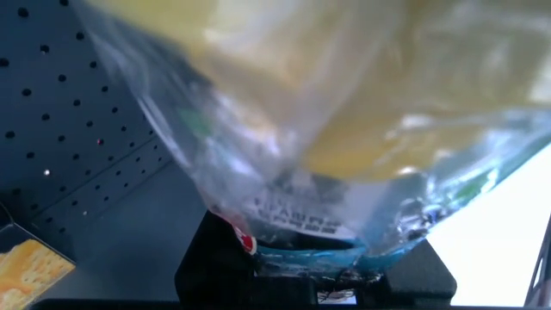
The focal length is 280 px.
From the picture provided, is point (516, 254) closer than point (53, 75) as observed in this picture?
No

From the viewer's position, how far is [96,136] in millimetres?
265

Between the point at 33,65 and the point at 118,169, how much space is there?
0.445 ft

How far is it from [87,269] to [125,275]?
0.038 m

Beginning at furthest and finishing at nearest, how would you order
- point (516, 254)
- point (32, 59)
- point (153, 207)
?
point (516, 254), point (153, 207), point (32, 59)

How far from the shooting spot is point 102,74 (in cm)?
23.5

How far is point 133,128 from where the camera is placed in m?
0.293

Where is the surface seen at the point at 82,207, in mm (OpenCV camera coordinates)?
(-199, 50, 294)

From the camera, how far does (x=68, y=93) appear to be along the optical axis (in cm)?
22.2

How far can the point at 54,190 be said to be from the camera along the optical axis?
0.852 feet

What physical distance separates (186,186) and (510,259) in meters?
0.485

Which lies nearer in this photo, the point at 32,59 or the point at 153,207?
the point at 32,59

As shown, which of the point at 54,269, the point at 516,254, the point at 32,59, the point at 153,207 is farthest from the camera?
the point at 516,254

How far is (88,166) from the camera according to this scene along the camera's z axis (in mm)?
275

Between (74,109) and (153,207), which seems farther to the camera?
(153,207)

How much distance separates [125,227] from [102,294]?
0.069m

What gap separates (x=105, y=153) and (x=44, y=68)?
0.101m

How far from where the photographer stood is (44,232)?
0.897 ft

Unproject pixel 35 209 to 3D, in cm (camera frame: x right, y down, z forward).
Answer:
(-21.4, 4.5, 25.5)

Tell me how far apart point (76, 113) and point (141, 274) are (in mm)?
166

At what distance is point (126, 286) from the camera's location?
0.279m

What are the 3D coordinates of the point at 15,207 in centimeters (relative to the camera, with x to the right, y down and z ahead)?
(-21.8, 4.0, 23.9)

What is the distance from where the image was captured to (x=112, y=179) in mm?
307
